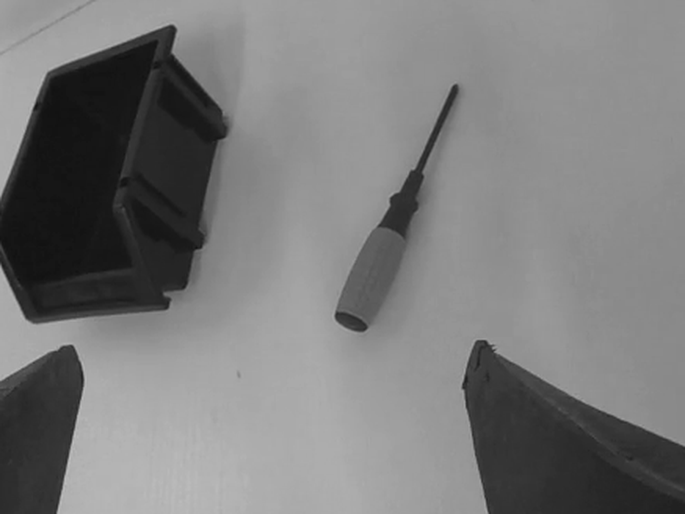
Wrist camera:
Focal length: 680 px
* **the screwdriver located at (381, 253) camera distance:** 13.6 in.
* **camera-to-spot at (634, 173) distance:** 12.9 in.
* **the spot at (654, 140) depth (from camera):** 13.0 in.
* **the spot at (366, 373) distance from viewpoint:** 13.2 in.
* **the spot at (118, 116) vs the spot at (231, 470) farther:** The spot at (118, 116).
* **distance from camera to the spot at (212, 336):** 15.1 in.
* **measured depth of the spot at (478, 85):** 15.2 in.
